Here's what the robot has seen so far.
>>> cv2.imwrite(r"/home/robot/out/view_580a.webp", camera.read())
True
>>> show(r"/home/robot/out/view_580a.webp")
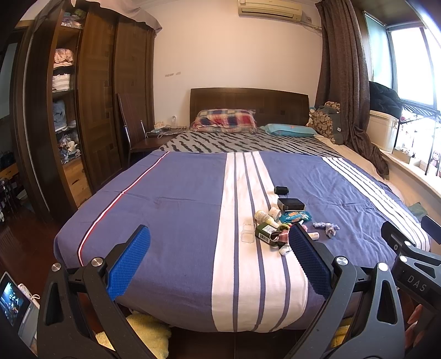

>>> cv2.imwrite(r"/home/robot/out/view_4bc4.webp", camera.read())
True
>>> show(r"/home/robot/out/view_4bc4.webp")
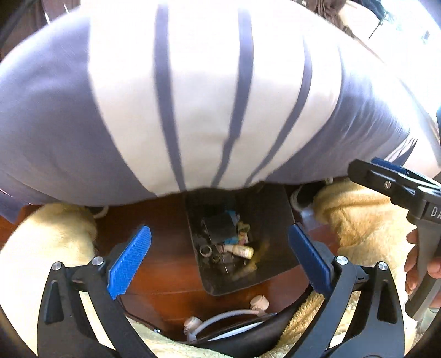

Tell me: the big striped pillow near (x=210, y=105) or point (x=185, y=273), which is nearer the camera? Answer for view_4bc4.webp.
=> the big striped pillow near (x=210, y=105)
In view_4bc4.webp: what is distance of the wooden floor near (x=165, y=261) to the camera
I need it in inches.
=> 16.3 inches
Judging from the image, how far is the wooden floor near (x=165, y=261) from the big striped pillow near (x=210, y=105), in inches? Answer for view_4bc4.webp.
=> 17.5 inches
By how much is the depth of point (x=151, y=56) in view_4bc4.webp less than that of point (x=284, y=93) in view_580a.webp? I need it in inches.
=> 67.7 inches
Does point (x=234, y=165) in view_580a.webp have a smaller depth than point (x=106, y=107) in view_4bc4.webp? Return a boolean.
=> false
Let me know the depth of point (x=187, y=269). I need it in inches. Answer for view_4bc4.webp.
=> 16.5 inches
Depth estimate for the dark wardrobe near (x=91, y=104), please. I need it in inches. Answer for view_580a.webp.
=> 40.1 inches
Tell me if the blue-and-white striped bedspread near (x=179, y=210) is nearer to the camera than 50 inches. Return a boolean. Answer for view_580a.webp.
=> true
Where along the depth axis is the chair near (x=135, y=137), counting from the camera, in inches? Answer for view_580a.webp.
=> 64.4 inches
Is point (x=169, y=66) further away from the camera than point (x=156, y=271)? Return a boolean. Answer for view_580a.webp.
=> true
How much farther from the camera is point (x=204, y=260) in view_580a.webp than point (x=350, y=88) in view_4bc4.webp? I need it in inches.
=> 9.0 inches
